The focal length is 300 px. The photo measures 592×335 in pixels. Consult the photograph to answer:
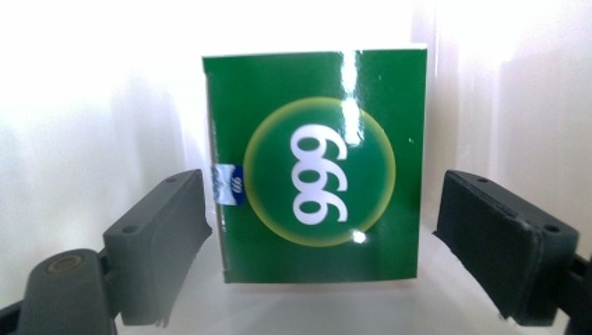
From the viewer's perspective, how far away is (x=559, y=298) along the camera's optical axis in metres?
0.07

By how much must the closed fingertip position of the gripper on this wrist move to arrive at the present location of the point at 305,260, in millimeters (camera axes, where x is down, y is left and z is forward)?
(28, 5, 1)

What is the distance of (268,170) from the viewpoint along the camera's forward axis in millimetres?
110

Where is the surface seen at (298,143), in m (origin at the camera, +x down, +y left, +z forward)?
(-0.009, -0.001, 0.108)

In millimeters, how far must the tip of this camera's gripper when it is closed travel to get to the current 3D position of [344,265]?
32

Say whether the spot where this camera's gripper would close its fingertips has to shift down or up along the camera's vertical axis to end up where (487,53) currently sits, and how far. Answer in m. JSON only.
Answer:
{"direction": "up", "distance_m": 0.069}

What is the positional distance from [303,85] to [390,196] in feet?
0.16

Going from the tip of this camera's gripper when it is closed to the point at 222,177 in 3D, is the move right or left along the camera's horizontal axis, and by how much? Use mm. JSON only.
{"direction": "left", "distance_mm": 34}

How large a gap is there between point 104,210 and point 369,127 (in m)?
0.18

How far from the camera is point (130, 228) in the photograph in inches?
2.60

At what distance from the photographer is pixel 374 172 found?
109 millimetres

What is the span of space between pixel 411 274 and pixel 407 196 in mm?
27

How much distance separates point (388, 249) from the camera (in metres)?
0.11

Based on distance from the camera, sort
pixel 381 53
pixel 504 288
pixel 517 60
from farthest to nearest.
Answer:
pixel 517 60 → pixel 381 53 → pixel 504 288

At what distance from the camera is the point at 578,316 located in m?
0.06

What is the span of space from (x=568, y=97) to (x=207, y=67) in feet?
0.63

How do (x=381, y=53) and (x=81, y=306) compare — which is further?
(x=381, y=53)

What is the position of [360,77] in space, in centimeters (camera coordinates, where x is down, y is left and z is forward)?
(-3.0, -2.2, 10.2)

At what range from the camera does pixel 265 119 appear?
0.349 ft

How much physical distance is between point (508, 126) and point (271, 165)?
0.15 metres

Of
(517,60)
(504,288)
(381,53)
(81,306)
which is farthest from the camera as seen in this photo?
(517,60)

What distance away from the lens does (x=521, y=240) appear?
6.7cm

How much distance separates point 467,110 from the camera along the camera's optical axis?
172 millimetres

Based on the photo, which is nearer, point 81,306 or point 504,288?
point 81,306

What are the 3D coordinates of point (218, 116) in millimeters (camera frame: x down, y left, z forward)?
(-18, 27, 107)

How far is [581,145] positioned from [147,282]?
0.742ft

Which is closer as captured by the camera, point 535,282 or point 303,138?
point 535,282
